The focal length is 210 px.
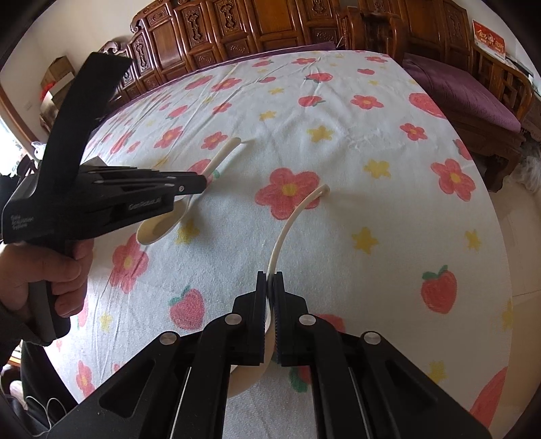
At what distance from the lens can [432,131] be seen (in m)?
0.176

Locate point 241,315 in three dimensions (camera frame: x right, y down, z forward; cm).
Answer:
(-1.2, 3.9, 8.5)

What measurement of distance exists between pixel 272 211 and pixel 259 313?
100 millimetres

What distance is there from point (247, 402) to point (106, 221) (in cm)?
14.1

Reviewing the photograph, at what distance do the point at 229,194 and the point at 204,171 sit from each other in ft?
0.144

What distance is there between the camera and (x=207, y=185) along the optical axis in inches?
8.13

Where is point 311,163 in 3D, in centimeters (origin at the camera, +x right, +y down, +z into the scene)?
(4.0, -6.0, 18.7)

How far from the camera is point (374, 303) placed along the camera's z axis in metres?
0.119

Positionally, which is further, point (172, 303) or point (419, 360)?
point (172, 303)

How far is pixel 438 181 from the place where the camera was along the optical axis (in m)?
0.146

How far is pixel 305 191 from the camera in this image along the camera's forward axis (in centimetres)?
17.4

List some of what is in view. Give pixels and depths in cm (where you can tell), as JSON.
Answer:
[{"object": "cream ladle", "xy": [291, 220], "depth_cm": 15.9}, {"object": "purple-cushioned bench", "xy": [467, 91]}]

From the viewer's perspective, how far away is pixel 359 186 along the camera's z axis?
16.4 cm

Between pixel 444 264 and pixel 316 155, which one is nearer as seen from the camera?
pixel 444 264

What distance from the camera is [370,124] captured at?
19.9 centimetres

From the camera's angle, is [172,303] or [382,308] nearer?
[382,308]

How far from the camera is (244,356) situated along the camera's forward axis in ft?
0.220

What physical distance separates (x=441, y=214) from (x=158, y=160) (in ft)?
1.136
